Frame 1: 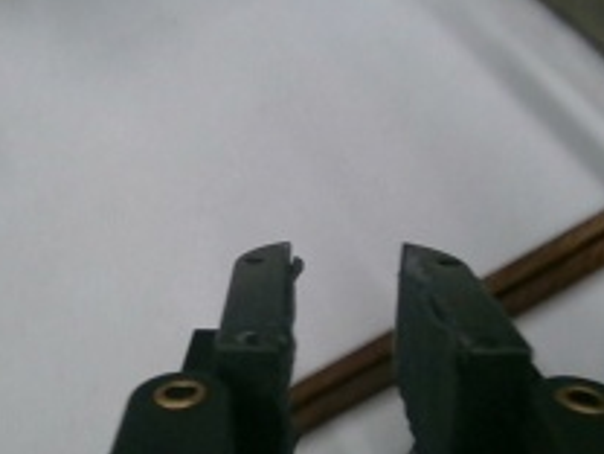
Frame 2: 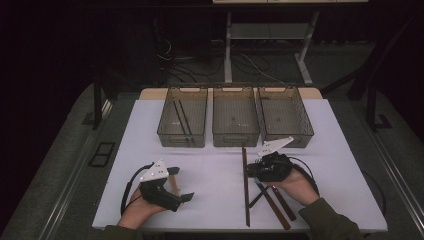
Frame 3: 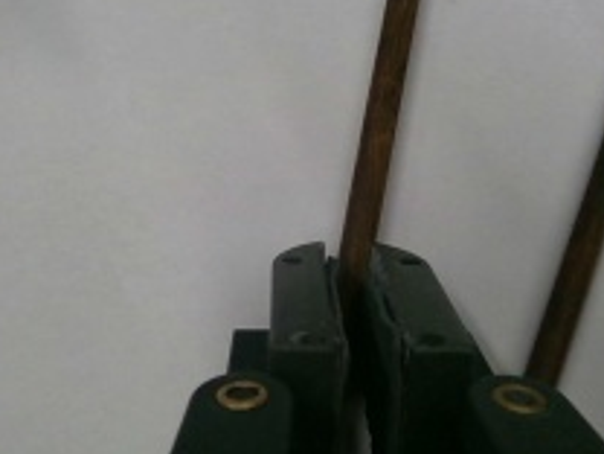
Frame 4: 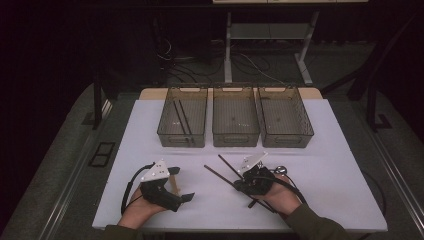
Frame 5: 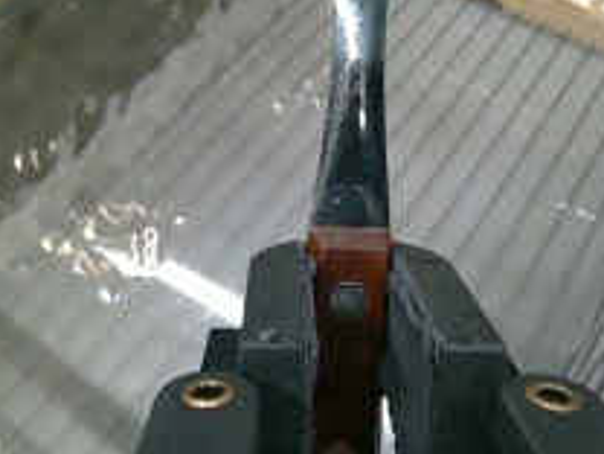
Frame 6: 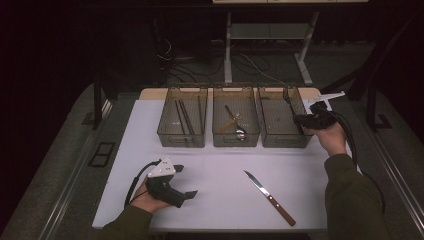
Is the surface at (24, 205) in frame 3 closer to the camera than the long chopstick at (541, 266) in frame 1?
yes

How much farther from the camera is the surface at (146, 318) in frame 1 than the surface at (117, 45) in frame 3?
2.3 cm

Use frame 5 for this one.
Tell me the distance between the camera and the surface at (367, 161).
9.5 cm

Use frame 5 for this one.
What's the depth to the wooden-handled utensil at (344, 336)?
9.0 cm

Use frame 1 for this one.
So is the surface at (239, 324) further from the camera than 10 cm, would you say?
no

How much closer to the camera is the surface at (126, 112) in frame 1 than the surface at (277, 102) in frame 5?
3.2 cm

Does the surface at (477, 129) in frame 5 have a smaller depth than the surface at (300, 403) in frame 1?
no

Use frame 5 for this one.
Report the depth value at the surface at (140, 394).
17.5 cm

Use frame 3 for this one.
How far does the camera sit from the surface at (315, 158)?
12.6 cm

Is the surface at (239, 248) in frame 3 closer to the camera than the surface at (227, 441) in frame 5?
no

